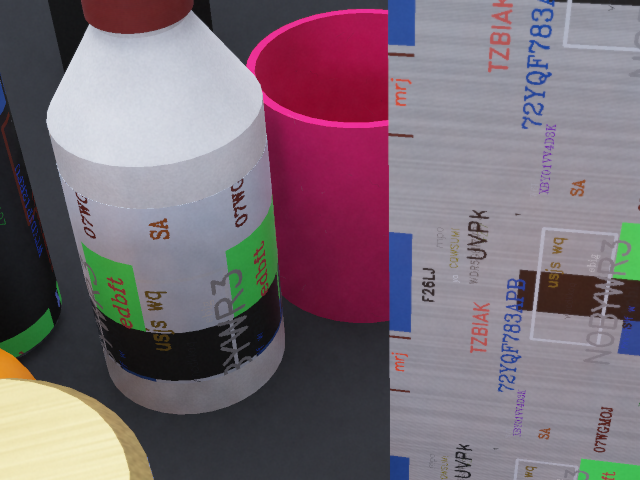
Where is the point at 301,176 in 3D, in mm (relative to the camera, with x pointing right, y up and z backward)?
(-6, 21, -351)

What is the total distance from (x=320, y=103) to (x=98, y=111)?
0.13 meters

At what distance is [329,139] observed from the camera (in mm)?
336

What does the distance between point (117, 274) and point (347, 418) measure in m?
0.09

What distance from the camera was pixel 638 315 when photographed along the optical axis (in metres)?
0.21

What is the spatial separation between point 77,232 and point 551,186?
174 mm

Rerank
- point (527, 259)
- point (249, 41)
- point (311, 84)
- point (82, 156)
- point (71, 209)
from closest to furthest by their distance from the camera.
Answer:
point (527, 259), point (82, 156), point (71, 209), point (311, 84), point (249, 41)

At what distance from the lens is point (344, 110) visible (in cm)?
41.4

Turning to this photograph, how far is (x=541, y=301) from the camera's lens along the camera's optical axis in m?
0.21

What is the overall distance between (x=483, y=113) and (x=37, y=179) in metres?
0.31

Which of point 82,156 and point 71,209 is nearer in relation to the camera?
point 82,156

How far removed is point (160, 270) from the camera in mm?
316

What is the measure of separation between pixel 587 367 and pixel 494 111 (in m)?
0.06

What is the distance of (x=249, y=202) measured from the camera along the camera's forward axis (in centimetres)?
31.8

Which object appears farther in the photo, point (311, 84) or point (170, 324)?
point (311, 84)

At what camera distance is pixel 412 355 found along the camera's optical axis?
8.93 inches

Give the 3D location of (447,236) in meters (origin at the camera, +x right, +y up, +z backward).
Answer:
(0.024, 0.001, -0.204)

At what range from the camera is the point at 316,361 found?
0.37 m

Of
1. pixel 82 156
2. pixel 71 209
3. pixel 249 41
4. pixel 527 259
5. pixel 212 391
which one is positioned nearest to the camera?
pixel 527 259

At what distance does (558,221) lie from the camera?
0.647 ft

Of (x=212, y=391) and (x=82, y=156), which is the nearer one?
(x=82, y=156)

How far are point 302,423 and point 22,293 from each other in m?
0.10

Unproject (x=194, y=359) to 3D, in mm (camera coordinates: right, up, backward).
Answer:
(-40, -38, -340)
